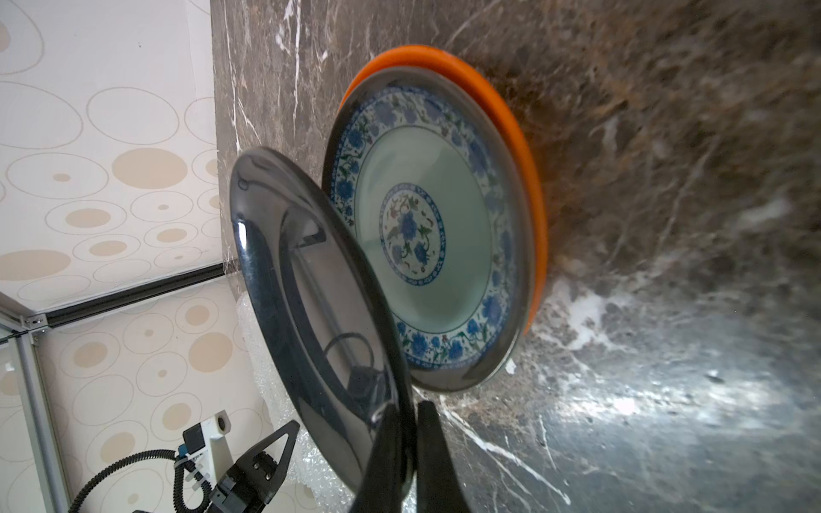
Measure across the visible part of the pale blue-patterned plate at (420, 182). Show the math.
True size ≈ 13.0 cm
Edges: (371, 76), (504, 356)
Apparent size = √((504 - 371)² + (356 - 76)²) = 310 px
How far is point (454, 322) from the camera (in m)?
0.148
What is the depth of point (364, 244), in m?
0.198
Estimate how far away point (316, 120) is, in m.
0.225
